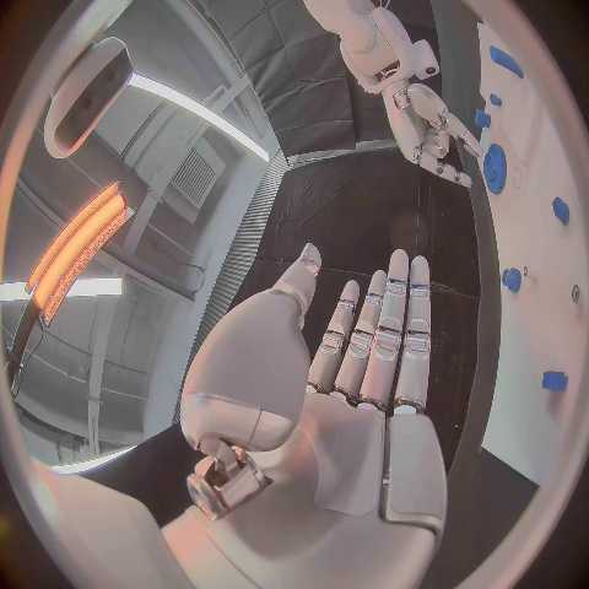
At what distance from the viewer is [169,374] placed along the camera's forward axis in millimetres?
1719

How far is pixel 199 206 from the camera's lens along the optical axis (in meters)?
2.06

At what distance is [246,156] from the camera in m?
2.17

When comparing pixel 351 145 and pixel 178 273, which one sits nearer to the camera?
pixel 351 145

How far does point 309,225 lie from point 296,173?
1.838 ft

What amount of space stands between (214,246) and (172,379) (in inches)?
59.89

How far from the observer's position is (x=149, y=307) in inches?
67.84

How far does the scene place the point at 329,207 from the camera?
1.01 meters

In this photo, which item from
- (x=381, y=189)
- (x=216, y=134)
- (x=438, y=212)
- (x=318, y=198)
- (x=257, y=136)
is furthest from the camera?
(x=257, y=136)

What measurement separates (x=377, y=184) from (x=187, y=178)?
2.34m

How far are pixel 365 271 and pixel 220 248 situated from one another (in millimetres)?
1804

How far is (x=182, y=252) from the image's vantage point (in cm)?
205.2

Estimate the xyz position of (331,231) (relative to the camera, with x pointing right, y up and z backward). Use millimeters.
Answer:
(211, 319, -957)

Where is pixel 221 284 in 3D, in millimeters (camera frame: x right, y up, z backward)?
(-772, 110, -1604)

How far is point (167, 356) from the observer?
1.80 meters

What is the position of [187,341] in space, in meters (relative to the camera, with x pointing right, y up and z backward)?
(-1.373, -0.445, -1.793)

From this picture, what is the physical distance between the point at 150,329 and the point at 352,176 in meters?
2.75

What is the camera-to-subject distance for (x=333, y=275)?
0.87 meters

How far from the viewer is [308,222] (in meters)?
1.08

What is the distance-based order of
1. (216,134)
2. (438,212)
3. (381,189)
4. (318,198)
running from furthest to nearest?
(216,134)
(318,198)
(381,189)
(438,212)

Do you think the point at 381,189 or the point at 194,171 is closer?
the point at 381,189

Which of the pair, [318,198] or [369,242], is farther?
[318,198]

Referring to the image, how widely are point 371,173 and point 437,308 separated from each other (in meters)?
0.78
